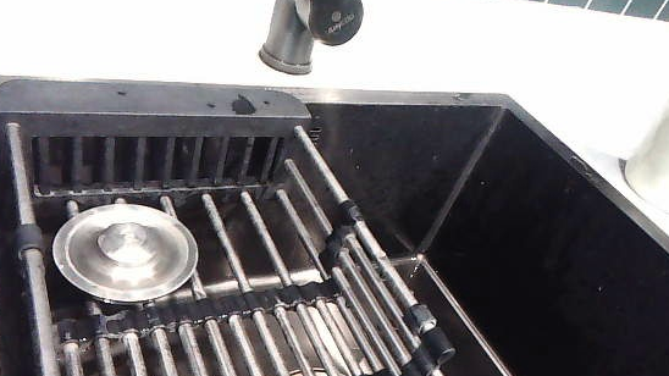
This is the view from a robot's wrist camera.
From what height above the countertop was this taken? 222mm
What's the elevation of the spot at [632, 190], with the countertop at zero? 0mm
